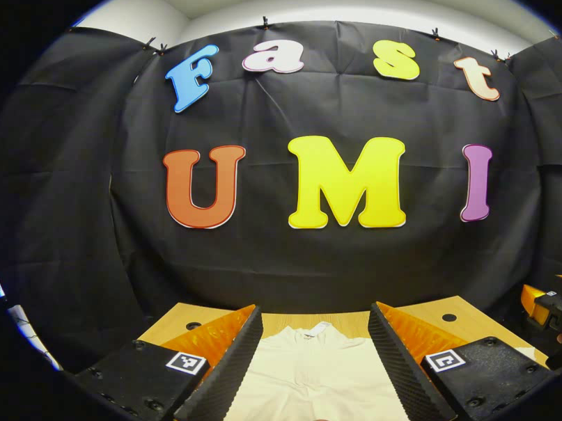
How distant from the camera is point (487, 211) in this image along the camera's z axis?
18.88 inches

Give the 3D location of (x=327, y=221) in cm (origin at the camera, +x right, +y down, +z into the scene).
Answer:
(12.5, 3.4, 58.7)

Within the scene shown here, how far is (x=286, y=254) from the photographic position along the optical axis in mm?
626

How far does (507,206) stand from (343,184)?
61.0 centimetres

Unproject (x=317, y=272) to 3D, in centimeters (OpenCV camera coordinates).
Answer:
(10.1, 20.4, 61.5)

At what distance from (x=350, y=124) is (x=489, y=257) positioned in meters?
0.70

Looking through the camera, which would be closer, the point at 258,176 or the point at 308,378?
the point at 308,378

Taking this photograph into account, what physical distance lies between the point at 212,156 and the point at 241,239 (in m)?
0.30

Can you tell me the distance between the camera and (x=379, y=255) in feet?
1.88

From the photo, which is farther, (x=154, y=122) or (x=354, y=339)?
(x=154, y=122)

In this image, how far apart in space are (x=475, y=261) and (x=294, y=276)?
24.40 inches

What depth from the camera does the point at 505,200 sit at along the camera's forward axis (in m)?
0.46

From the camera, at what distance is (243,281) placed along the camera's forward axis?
2.183 ft

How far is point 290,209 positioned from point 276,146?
0.21 meters

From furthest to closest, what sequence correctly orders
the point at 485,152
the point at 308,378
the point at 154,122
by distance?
the point at 154,122 > the point at 485,152 > the point at 308,378

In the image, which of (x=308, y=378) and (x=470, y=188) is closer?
(x=308, y=378)

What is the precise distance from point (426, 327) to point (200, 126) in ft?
2.57

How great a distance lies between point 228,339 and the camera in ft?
0.31

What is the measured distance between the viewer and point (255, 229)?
2.097ft

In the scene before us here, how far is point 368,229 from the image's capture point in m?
0.57

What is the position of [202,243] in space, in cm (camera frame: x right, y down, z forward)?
(-25.6, 11.6, 68.0)

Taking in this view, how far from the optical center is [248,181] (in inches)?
25.00

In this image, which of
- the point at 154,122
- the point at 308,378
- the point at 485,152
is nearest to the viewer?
the point at 308,378
